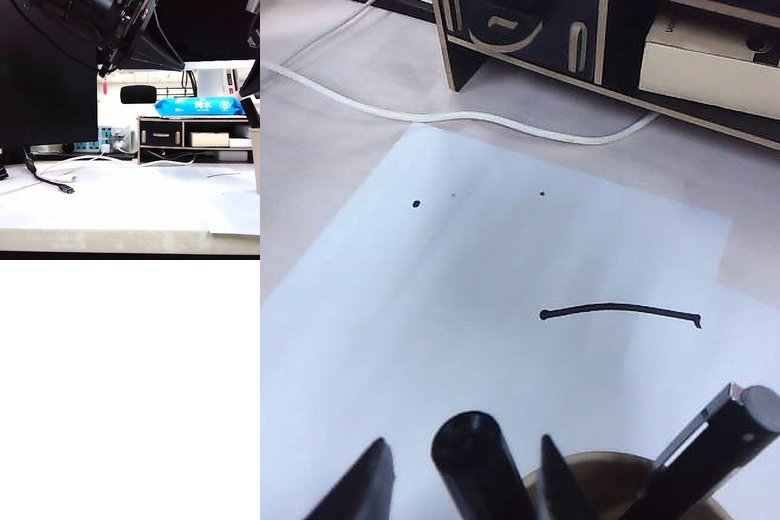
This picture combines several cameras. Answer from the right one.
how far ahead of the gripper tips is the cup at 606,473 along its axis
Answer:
3 centimeters
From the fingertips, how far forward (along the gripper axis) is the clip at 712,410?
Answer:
2 centimeters
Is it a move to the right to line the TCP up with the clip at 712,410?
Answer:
yep
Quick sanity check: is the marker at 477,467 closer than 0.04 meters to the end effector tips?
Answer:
yep
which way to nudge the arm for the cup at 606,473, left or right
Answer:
right
